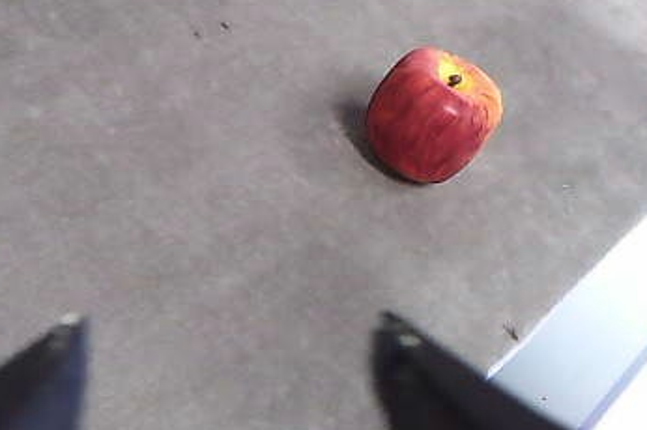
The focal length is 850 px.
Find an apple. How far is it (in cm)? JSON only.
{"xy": [436, 105], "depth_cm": 46.8}
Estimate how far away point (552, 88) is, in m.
0.640
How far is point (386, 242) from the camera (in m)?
0.472
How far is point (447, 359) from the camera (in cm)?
11.4
